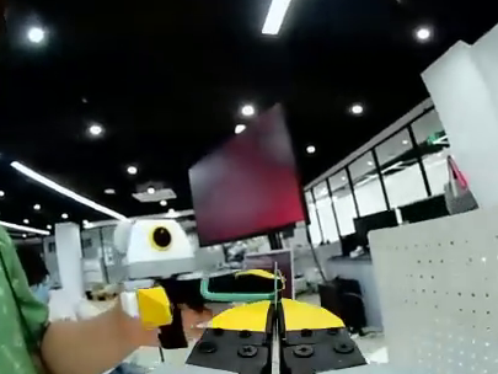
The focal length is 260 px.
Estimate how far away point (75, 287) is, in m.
4.79
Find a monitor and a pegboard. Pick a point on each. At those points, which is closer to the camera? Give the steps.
Monitor: pixel (245, 188), depth ≈ 83.2 cm
Pegboard: pixel (453, 278), depth ≈ 28.8 cm
Depths: 28.8 < 83.2
Closer: pegboard
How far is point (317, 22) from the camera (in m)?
2.24
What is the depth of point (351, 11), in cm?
212.5
